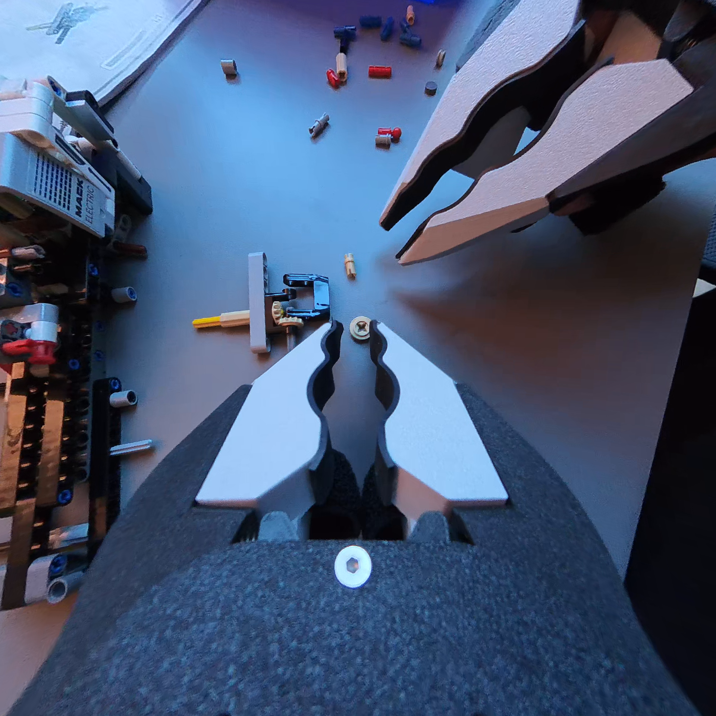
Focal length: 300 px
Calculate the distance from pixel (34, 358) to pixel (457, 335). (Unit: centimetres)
18.3
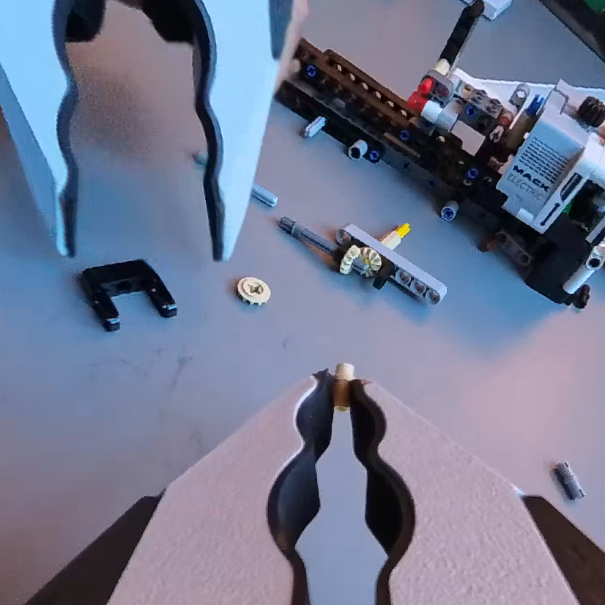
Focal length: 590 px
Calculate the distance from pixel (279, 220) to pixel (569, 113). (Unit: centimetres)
14.3
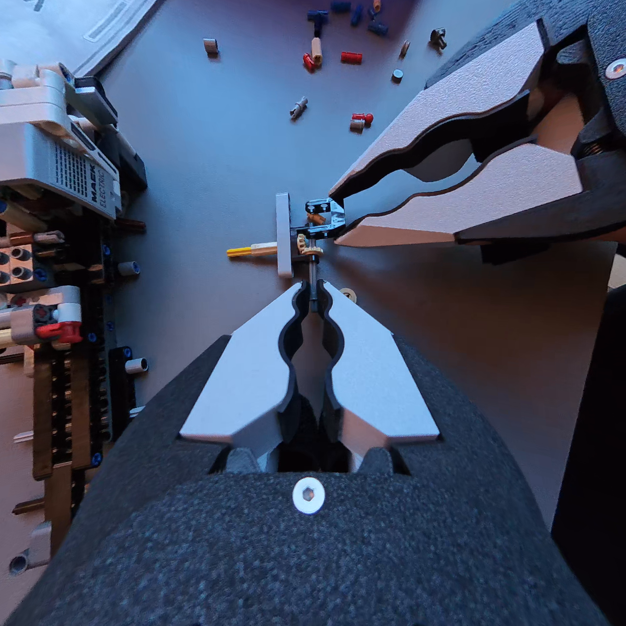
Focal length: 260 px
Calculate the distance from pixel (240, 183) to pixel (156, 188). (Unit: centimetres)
5.2
